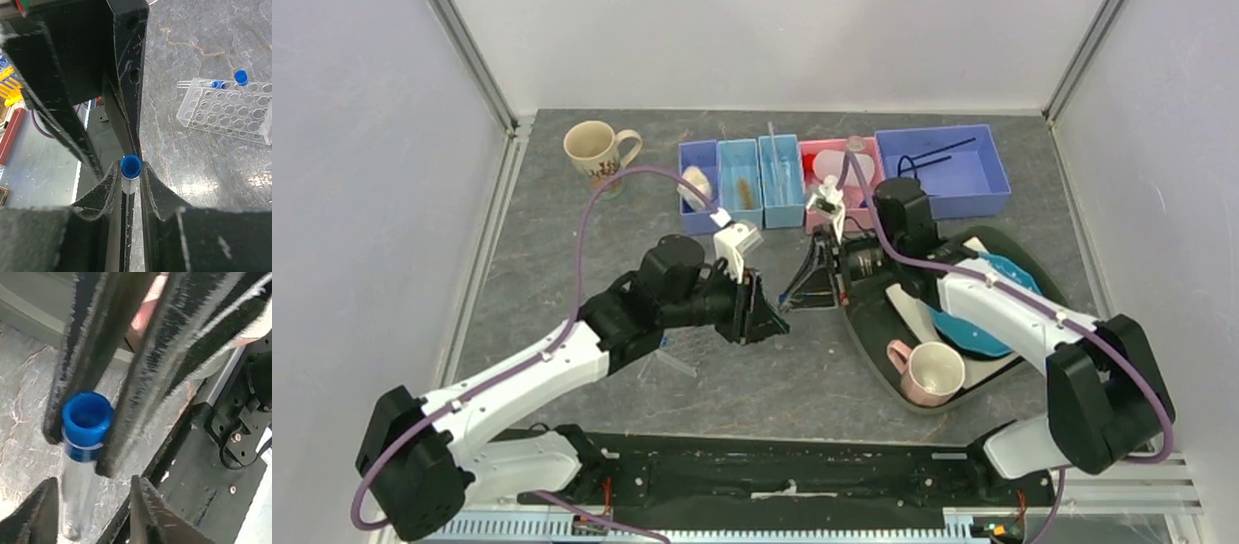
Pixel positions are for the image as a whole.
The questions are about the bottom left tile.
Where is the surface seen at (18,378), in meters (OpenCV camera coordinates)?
(-0.092, -0.023, 0.328)

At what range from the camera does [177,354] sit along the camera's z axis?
10.4 centimetres

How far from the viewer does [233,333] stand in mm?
140

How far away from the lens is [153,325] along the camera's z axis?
0.10 m

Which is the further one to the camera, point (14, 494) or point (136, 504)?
point (14, 494)

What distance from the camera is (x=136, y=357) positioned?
4.17 inches

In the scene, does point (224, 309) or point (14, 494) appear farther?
point (14, 494)

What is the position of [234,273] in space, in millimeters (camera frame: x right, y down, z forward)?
(21, -28, 94)

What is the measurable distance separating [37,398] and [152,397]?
0.24 m

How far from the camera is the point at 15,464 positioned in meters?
0.31

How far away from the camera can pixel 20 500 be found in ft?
1.02

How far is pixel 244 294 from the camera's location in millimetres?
115

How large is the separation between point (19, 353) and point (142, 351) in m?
0.25

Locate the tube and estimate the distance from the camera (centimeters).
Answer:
[88, 421], 11.5 centimeters

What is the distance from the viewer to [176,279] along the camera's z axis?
0.319ft

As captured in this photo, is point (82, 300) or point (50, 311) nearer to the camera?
point (82, 300)

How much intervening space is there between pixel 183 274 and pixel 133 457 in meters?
0.30

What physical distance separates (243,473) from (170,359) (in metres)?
0.39
